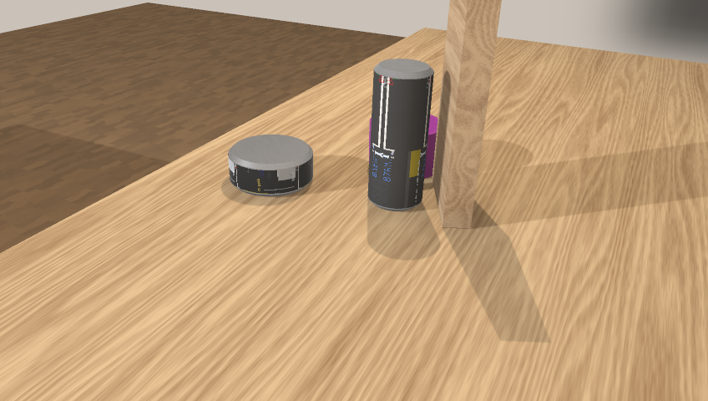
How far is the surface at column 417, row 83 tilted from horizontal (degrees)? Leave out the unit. 90
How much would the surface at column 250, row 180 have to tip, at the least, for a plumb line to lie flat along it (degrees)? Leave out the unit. 0
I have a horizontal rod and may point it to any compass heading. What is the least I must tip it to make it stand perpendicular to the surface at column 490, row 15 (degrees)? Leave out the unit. 0
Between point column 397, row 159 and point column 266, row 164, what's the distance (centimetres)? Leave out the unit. 12.6
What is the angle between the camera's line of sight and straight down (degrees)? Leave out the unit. 63
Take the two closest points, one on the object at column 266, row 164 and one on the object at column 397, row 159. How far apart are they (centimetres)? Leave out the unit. 6.2
